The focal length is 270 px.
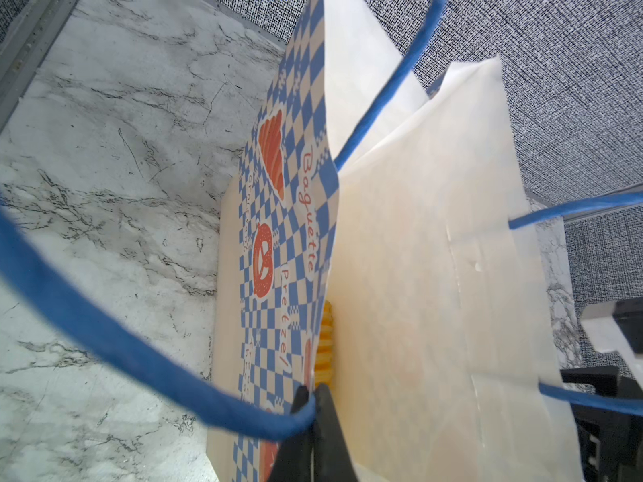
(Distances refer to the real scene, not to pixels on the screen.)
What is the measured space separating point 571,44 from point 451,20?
189mm

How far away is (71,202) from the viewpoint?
0.261m

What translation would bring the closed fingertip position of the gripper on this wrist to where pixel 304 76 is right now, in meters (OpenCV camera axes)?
(-0.001, -0.111, 0.010)

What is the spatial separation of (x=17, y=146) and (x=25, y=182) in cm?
3.5

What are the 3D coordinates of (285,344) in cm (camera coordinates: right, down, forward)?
(-1.5, 4.0, 11.0)

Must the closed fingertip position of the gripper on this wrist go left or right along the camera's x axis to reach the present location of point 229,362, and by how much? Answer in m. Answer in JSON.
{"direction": "left", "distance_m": 0.068}

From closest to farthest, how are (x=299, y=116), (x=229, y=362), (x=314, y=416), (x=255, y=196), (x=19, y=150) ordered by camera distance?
(x=314, y=416), (x=299, y=116), (x=255, y=196), (x=229, y=362), (x=19, y=150)

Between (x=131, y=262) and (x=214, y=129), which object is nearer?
(x=131, y=262)

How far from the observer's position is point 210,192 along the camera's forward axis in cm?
33.3

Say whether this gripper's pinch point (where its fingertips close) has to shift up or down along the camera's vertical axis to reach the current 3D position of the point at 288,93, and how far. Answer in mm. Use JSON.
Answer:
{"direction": "up", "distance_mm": 112}

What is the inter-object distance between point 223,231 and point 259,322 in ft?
0.555

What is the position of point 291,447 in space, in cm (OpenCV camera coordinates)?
(-0.8, 4.7, 6.5)

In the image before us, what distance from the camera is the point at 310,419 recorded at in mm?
74

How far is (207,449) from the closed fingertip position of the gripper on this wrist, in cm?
25.6

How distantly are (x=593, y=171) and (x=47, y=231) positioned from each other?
1005 mm

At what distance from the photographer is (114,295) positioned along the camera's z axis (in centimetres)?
26.2

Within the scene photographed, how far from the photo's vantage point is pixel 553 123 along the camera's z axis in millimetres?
567

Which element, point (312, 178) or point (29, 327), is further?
point (29, 327)

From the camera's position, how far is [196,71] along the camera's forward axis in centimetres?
35.9

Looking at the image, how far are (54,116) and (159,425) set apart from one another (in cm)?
31.9

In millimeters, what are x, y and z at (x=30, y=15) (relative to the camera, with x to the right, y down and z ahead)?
(-330, -238, 289)

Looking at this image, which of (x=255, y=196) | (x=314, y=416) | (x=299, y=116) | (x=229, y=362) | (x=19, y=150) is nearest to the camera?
(x=314, y=416)

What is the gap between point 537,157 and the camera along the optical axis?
65.1 cm

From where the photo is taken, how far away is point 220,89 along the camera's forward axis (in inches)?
14.59

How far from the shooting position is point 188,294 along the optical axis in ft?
0.971

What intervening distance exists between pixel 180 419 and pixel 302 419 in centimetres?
27.3

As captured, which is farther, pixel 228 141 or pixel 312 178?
pixel 228 141
